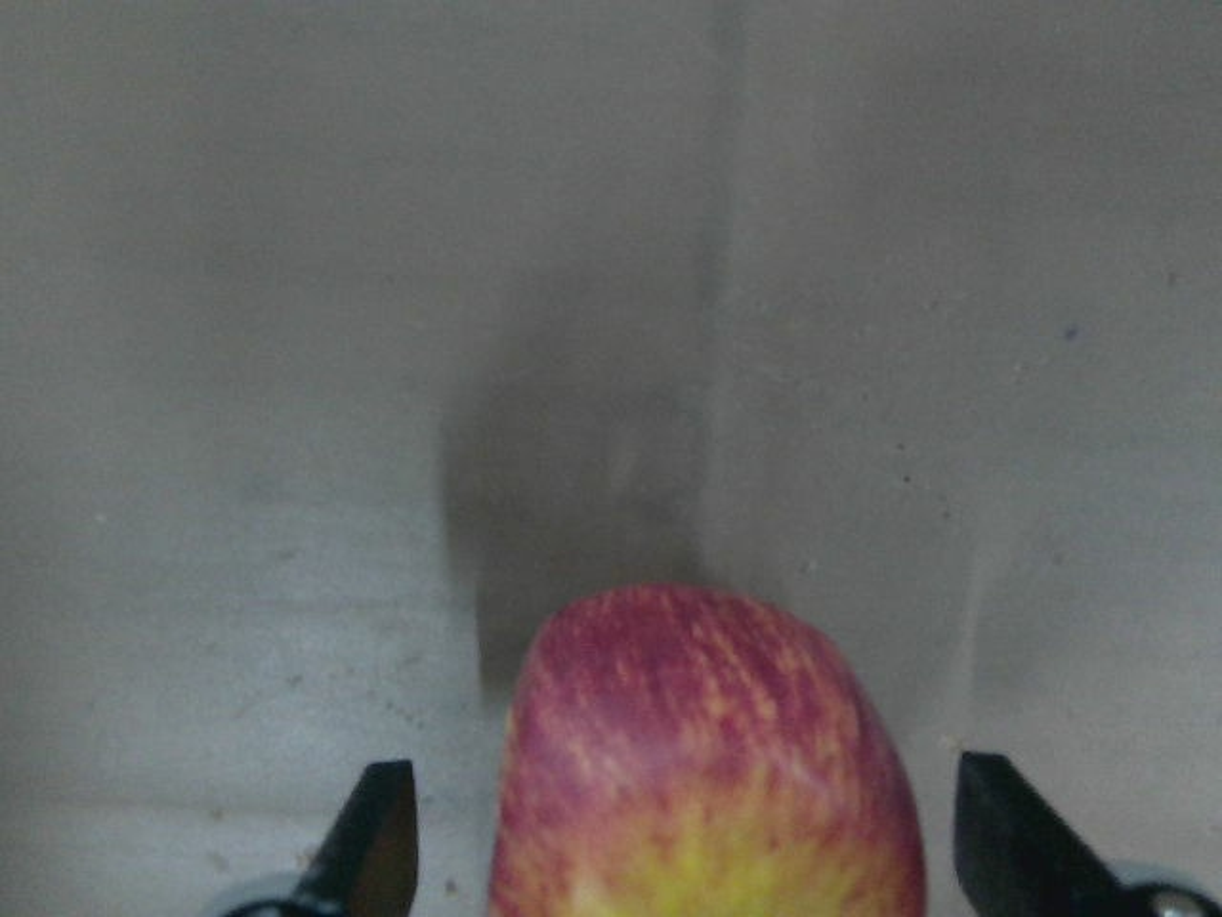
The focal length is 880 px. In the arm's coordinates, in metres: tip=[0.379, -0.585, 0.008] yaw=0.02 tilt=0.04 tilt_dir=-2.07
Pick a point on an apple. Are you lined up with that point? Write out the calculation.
Apple: pixel (701, 765)
Where the gripper would land: (681, 772)
Error right in the image ~ 0.000 m
Error up in the image ~ 0.030 m
Image right, in the arm's axes = (cos(yaw), sin(yaw)) = (cos(0.02), sin(0.02)) = (1.000, 0.020)
Image up, in the arm's axes = (-sin(yaw), cos(yaw)) = (-0.020, 1.000)
Move = error right * image right + error up * image up = 0.000 * (1.000, 0.020) + 0.030 * (-0.020, 1.000) = (-0.001, 0.030) m
New position = tip + move = (0.379, -0.585) + (-0.001, 0.030) = (0.378, -0.555) m
Distance to move = sqrt((-0.001)**2 + 0.030**2) = 0.030 m
Lined up (within 0.02 m)? 0.030 >= 0.02, so no
